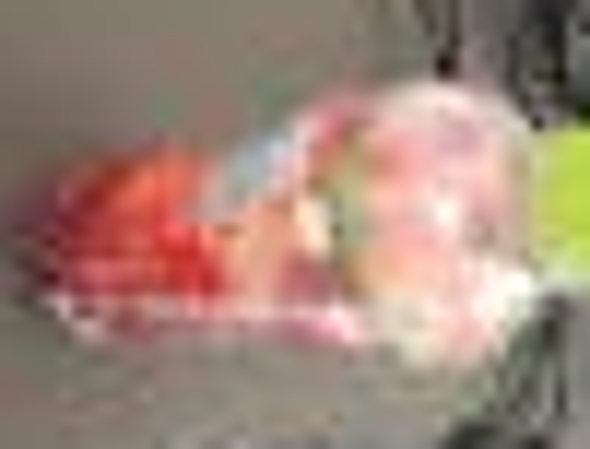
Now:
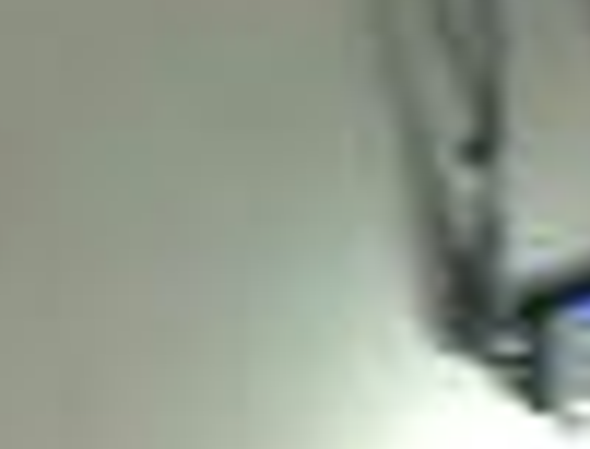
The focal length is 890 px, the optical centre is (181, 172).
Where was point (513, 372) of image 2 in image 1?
hidden
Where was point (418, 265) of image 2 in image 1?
hidden
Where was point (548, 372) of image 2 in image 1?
hidden
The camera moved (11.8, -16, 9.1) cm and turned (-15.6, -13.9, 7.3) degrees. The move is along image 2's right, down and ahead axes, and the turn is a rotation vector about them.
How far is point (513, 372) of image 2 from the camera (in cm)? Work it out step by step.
Same point in image 1: hidden, so can't triangulate
Depth ~ 28.9 cm
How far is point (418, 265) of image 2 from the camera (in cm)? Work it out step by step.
Same point in image 1: hidden, so can't triangulate
Depth ~ 27.6 cm
